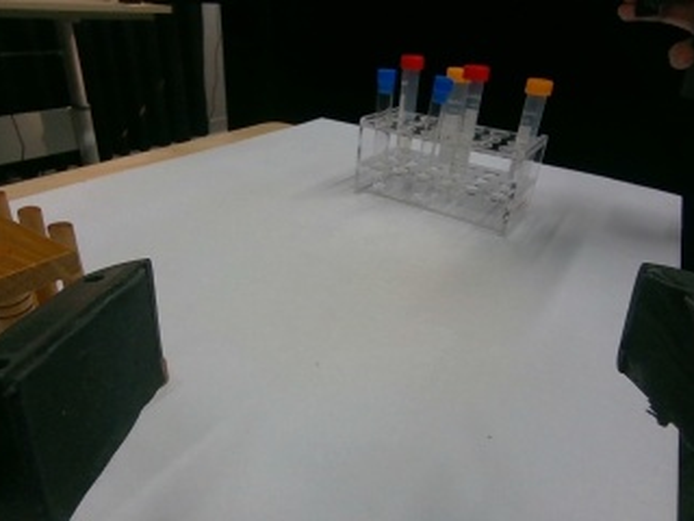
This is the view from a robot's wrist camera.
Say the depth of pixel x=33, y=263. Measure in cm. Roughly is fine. Pixel x=33, y=263 is at a depth of 16 centimeters.
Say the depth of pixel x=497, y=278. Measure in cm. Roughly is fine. Pixel x=497, y=278 is at a depth of 34 centimeters.
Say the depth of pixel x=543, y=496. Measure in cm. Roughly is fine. Pixel x=543, y=496 is at a depth of 19 centimeters.
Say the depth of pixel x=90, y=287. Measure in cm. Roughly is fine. Pixel x=90, y=287 is at a depth of 7 centimeters.
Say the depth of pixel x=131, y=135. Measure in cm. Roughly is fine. Pixel x=131, y=135 is at a depth of 232 centimeters.
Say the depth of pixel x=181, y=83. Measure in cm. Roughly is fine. Pixel x=181, y=83 is at a depth of 242 centimeters.
